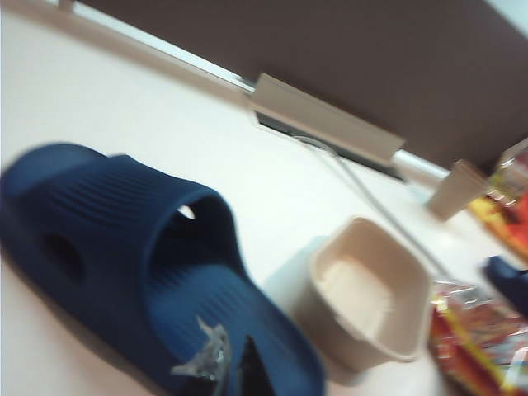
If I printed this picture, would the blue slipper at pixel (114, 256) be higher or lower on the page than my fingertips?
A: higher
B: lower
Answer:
A
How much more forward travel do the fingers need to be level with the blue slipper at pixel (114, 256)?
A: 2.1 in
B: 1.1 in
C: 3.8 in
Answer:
C
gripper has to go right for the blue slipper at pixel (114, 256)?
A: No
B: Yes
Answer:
A
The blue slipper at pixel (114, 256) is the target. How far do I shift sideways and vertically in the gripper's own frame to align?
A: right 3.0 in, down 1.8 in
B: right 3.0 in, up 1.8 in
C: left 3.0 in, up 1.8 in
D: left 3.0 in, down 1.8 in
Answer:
D
